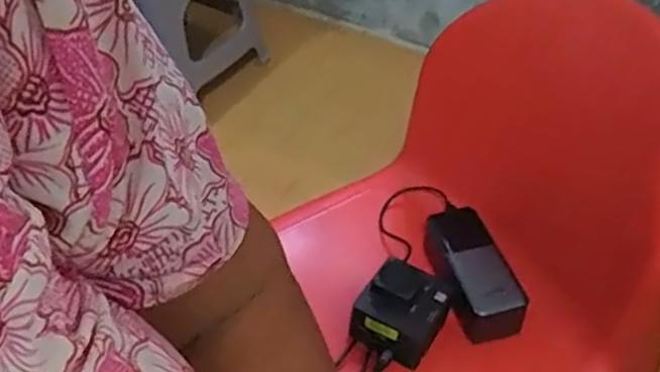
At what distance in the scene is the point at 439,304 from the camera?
63.5 centimetres

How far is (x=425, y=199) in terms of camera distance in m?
0.76

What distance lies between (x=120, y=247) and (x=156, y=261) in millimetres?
23

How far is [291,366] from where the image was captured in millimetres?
289

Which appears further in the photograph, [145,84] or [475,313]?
[475,313]

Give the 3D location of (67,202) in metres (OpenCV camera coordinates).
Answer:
(-0.070, 0.004, 0.182)

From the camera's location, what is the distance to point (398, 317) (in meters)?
0.60

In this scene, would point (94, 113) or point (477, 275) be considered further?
point (477, 275)

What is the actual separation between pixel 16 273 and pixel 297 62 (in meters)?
1.54

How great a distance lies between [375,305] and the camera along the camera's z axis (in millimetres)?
613

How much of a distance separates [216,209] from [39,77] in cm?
9.3

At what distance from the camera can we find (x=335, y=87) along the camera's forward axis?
65.78 inches

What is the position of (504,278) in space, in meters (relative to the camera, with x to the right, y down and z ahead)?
(0.163, 0.086, 0.642)

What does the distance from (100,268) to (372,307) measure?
42.7 cm

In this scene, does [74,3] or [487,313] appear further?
[487,313]

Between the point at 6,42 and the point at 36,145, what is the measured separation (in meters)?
0.03

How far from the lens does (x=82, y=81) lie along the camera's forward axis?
17.9 cm

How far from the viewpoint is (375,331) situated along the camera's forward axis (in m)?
0.62

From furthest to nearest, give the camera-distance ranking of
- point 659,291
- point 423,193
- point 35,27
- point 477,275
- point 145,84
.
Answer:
point 423,193 → point 477,275 → point 659,291 → point 145,84 → point 35,27

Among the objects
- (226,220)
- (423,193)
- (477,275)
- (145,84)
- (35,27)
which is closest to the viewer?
(35,27)

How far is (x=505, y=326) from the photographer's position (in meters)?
0.63

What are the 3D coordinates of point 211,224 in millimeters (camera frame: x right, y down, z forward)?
(-44, 14, 252)

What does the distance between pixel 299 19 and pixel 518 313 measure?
1.11 metres
